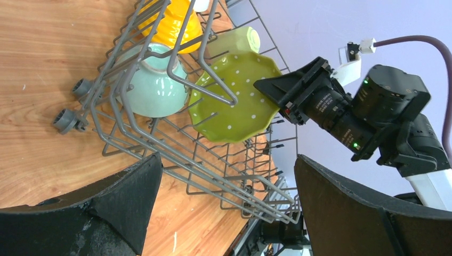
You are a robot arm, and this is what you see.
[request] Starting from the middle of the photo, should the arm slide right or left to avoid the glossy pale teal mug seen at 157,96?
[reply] Right.
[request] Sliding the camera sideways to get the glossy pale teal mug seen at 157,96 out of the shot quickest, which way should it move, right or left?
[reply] Right.
